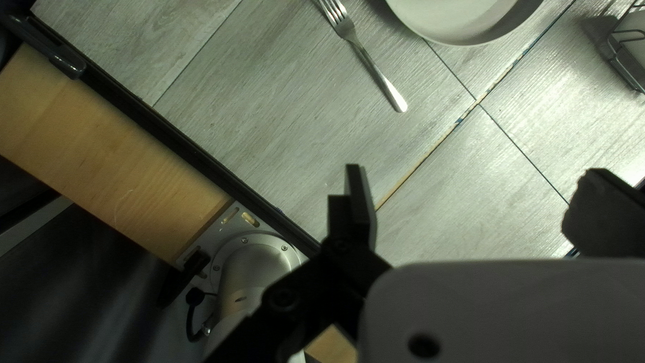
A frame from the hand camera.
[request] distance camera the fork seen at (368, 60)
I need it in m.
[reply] 0.457 m
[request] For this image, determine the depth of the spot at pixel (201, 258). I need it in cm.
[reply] 49.2 cm
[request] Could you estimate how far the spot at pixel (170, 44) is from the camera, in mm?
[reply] 422 mm
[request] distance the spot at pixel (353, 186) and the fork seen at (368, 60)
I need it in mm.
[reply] 367 mm
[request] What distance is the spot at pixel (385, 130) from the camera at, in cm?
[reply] 49.0 cm
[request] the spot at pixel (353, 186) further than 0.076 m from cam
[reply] yes
